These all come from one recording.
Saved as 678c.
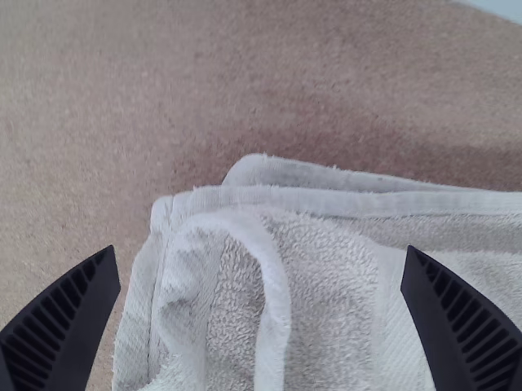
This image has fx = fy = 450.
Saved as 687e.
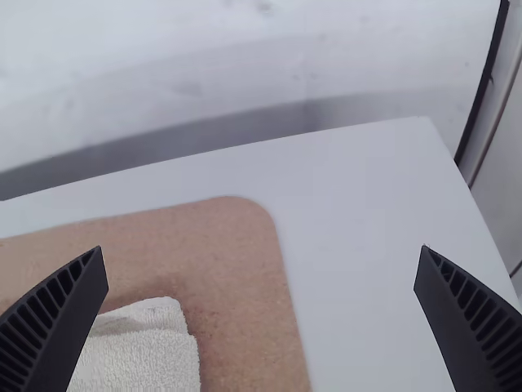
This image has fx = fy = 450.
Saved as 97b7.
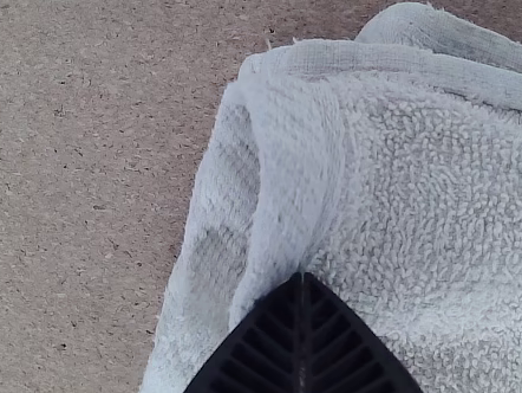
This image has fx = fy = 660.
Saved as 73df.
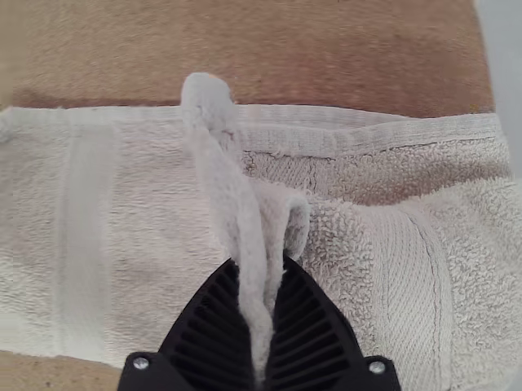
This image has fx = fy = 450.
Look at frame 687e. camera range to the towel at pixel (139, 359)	10.4 in.
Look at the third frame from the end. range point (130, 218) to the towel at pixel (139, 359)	5.9 in.
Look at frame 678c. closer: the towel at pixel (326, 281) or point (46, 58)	The towel at pixel (326, 281).
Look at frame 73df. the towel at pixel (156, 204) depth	7.3 in.
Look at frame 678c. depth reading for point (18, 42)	7.8 in.
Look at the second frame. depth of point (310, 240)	14.1 in.
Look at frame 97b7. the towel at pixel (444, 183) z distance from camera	5.7 in.
